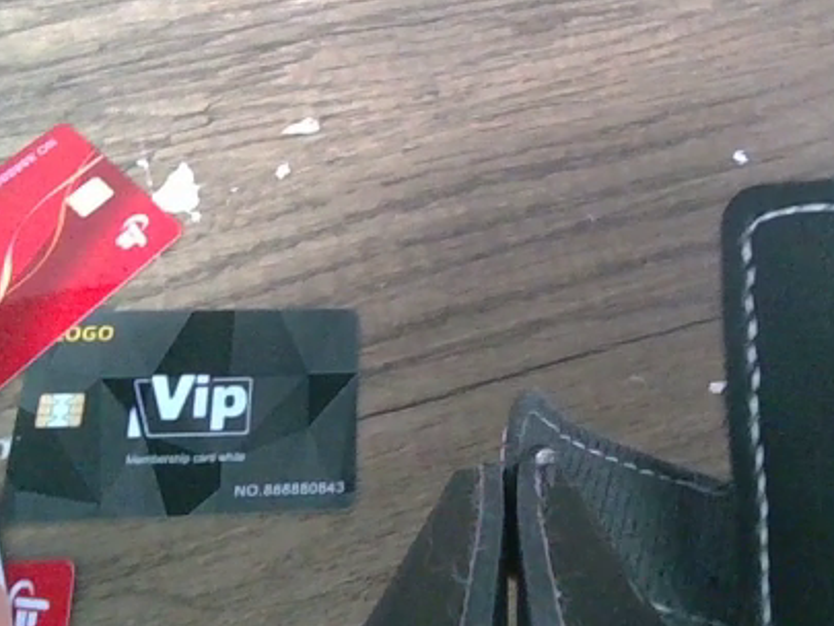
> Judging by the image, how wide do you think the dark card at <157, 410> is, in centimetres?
5.3 centimetres.
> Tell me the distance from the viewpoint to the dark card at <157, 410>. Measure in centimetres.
20.8 centimetres.
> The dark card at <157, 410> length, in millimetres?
85 millimetres.
